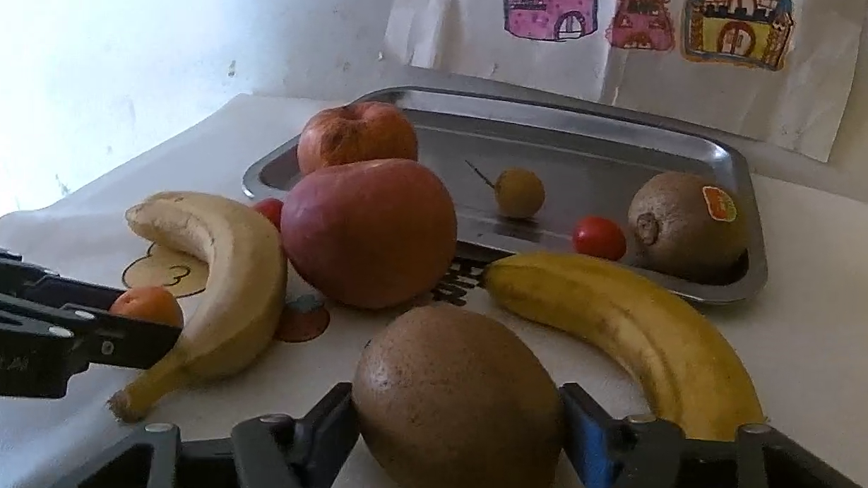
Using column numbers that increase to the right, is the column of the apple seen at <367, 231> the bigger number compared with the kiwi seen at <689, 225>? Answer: no
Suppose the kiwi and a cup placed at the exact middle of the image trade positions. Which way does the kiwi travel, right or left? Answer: left
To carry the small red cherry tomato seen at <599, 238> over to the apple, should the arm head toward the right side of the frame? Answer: no
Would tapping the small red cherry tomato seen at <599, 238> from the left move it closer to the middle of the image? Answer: no
